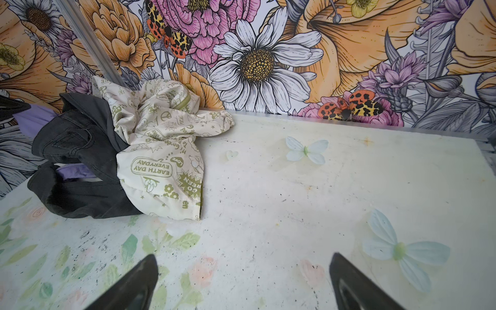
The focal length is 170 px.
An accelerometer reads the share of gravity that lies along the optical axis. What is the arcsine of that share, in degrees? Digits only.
45

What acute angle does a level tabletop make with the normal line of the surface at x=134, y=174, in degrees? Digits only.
47

